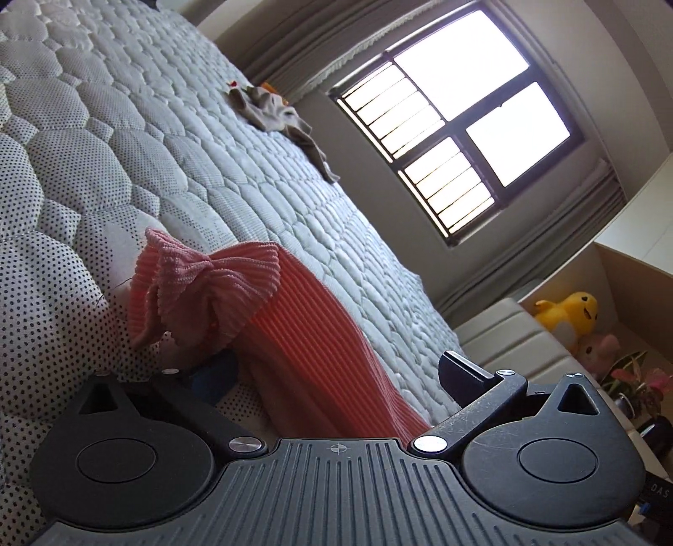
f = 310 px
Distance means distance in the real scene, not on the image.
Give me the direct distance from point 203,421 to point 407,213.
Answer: 80.9 inches.
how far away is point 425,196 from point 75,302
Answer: 84.8 inches.
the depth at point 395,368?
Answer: 14.2 inches.
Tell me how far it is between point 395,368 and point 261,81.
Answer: 79.0 inches.
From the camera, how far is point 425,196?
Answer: 80.6 inches.
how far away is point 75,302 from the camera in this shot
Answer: 3.6 inches.
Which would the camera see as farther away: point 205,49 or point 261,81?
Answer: Point 261,81.
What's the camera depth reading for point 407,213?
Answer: 79.2 inches.
